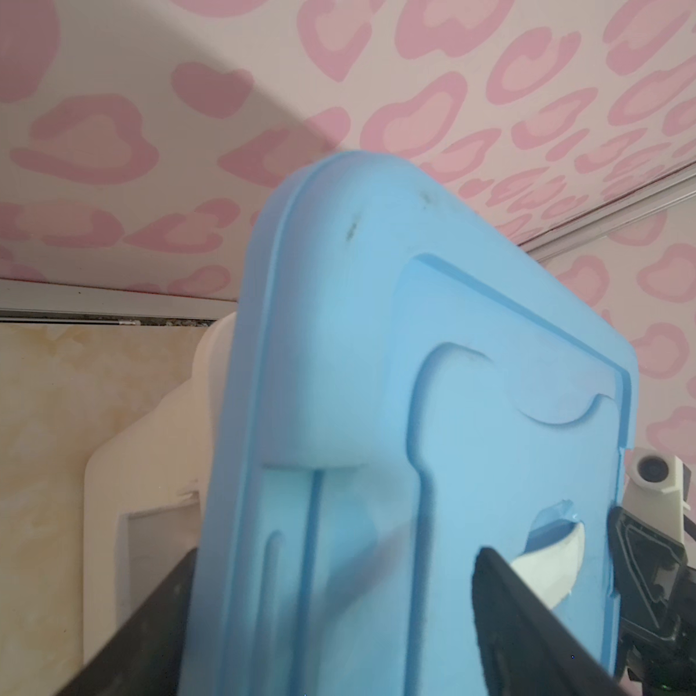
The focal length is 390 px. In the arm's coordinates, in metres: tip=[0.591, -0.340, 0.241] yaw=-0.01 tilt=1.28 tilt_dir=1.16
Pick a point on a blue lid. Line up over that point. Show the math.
Blue lid: at (429, 404)
Where the gripper would land: (335, 572)
Error right in the image ~ 0.007 m
Error up in the image ~ 0.035 m
Image right, in the arm's axes = (cos(yaw), sin(yaw)) = (cos(-0.01), sin(-0.01)) = (1.000, -0.010)
Image up, in the arm's axes = (-sin(yaw), cos(yaw)) = (0.010, 1.000)
Move = error right * image right + error up * image up = 0.007 * (1.000, -0.010) + 0.035 * (0.010, 1.000) = (0.007, 0.035) m
Goal = tip + move = (0.591, -0.340) + (0.007, 0.035) = (0.598, -0.305) m
Length of the move = sqrt(0.007**2 + 0.035**2) = 0.036 m
Lined up before the move (within 0.02 m)? 0.036 >= 0.02, so no
